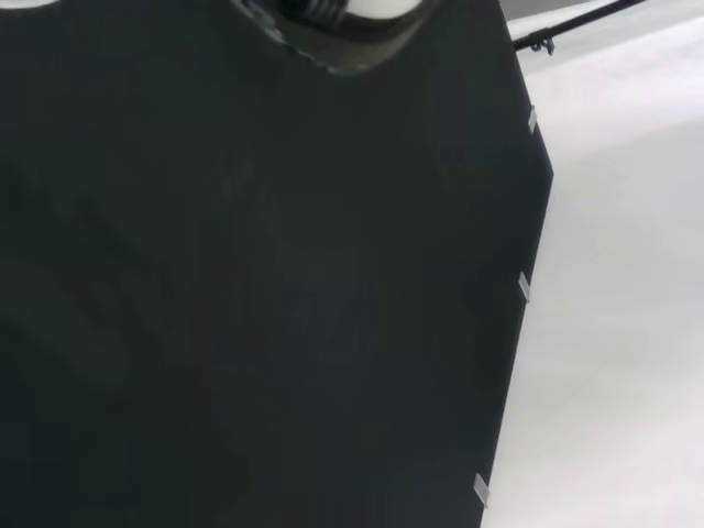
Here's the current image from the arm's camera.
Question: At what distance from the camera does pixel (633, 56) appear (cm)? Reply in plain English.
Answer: Relative to the camera, pixel (633, 56) sits at a depth of 122.1 cm.

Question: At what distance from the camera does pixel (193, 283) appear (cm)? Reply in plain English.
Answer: Relative to the camera, pixel (193, 283) sits at a depth of 40.5 cm.

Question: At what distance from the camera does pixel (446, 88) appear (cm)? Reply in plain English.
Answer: Relative to the camera, pixel (446, 88) sits at a depth of 74.1 cm.

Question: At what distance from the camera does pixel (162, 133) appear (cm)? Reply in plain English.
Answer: Relative to the camera, pixel (162, 133) sits at a depth of 39.3 cm.

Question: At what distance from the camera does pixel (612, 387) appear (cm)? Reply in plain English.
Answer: Relative to the camera, pixel (612, 387) sits at a depth of 79.1 cm.

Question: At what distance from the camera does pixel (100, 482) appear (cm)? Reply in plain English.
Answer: Relative to the camera, pixel (100, 482) sits at a depth of 34.5 cm.

